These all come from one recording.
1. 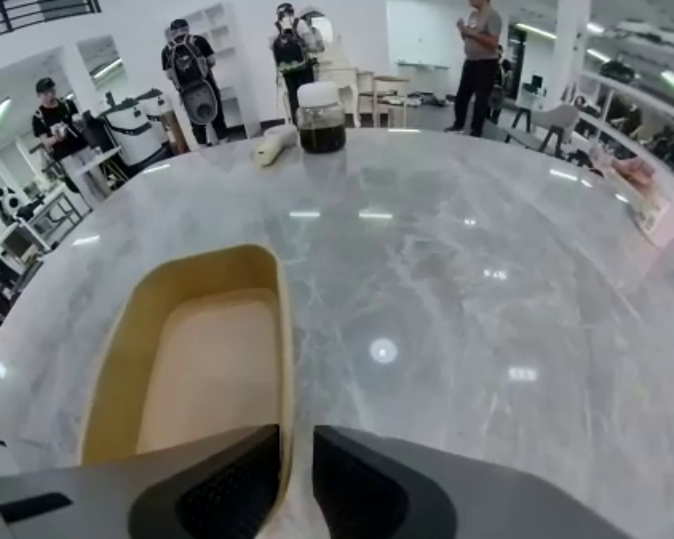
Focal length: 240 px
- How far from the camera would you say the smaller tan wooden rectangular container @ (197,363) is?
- 135 millimetres
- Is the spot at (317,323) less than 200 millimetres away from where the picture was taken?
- yep
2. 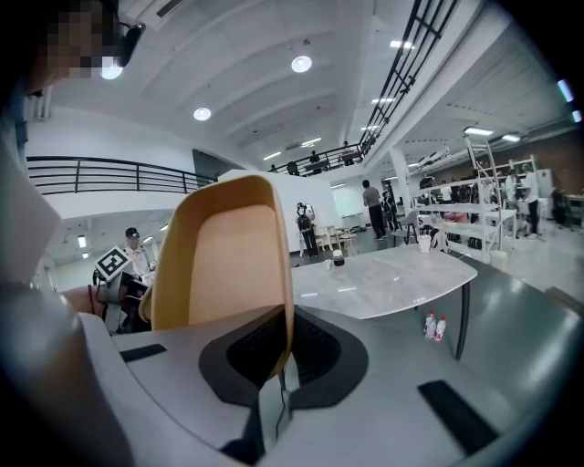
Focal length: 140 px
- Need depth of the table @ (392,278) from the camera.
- 574 millimetres
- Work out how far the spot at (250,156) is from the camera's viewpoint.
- 6575 millimetres
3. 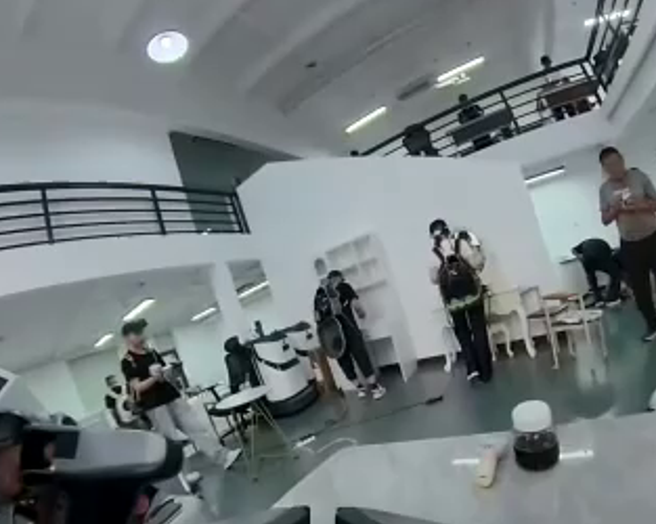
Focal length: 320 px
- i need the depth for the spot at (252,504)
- 1756 millimetres
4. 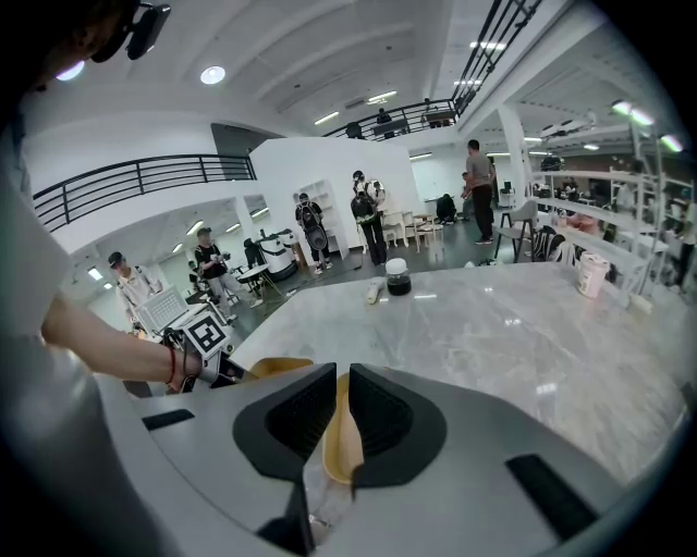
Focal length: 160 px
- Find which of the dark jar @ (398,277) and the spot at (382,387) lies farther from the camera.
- the dark jar @ (398,277)
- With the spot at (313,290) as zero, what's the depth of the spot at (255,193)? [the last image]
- 3102 millimetres
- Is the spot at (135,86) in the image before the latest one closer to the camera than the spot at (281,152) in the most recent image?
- nope
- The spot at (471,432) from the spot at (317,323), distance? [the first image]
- 121 millimetres
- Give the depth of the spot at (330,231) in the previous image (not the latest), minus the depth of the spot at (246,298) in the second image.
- 4294 millimetres
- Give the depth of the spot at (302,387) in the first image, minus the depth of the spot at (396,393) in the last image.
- 70 millimetres
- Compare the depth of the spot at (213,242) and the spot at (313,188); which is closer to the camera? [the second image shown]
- the spot at (213,242)
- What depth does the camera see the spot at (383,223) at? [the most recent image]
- 3345 millimetres
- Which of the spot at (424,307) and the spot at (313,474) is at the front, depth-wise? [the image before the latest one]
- the spot at (313,474)
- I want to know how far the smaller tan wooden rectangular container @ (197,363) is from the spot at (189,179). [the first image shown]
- 389 millimetres
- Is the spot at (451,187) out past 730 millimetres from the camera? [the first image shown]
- nope
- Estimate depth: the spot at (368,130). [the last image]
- 3823 millimetres
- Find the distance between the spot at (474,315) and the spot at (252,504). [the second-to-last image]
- 2611 millimetres
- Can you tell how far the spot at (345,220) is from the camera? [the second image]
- 5545 millimetres
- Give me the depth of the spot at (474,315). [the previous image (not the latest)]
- 2947 millimetres
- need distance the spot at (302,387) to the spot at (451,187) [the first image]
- 296 millimetres
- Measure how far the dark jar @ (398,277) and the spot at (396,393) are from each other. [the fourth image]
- 465 millimetres
